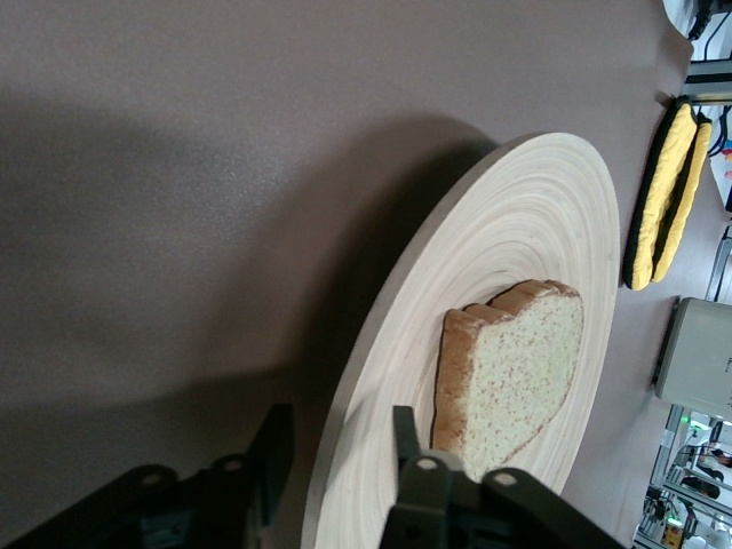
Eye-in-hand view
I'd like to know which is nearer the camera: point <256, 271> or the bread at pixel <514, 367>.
point <256, 271>
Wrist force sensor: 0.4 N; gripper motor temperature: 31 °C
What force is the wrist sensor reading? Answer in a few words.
0.4 N
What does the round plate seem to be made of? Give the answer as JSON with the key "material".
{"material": "wood"}
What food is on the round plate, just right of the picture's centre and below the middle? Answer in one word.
Bread
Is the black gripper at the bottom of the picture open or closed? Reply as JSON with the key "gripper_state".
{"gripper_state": "open"}
